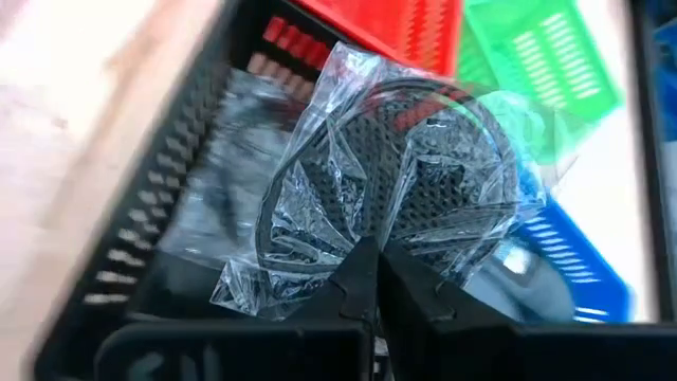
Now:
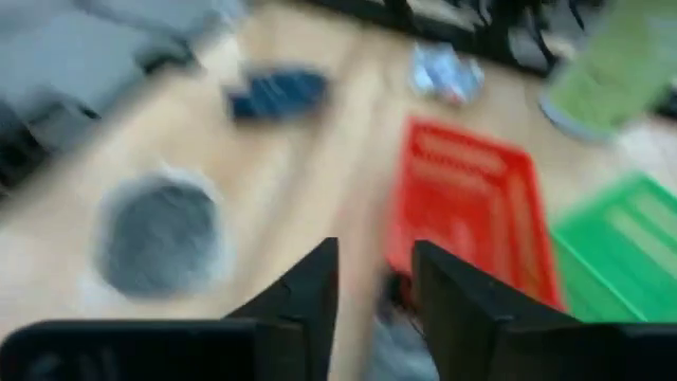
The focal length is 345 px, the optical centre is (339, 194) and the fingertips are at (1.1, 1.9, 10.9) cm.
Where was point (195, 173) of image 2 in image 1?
out of view
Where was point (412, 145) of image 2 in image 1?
out of view
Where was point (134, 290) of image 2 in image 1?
out of view
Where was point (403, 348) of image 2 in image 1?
[252, 113]
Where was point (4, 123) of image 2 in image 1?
out of view
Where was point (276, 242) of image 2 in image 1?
out of view
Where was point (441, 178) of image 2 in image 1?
out of view
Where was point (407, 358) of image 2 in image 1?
[258, 134]
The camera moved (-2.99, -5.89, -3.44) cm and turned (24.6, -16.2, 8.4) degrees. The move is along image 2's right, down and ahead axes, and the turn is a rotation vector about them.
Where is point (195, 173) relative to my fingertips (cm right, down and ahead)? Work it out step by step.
In image 1: out of view, so can't triangulate
Estimated depth ≈ 29.4 cm
Right of the camera ≈ -12.4 cm
Down from the camera ≈ -1.9 cm
From the fingertips = (right, down, depth) − fingertips = (-12.4, -1.9, 29.4) − (1.1, 1.9, 10.9) = (-13.5, -3.8, 18.5) cm
Would the fingertips close on that exact spot? no
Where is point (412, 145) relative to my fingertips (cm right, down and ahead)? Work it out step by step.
In image 1: out of view, so can't triangulate
Estimated depth ≈ 30.3 cm
Right of the camera = (x − centre x) × depth ÷ focal length = (412 − 339) × 30.3 ÷ 345 = 6.4 cm
Down from the camera = (y − centre y) × depth ÷ focal length = (145 − 194) × 30.3 ÷ 345 = -4.3 cm
From the fingertips = (right, down, depth) − fingertips = (6.4, -4.3, 30.3) − (1.1, 1.9, 10.9) = (5.3, -6.2, 19.4) cm
Would the fingertips close on that exact spot? no
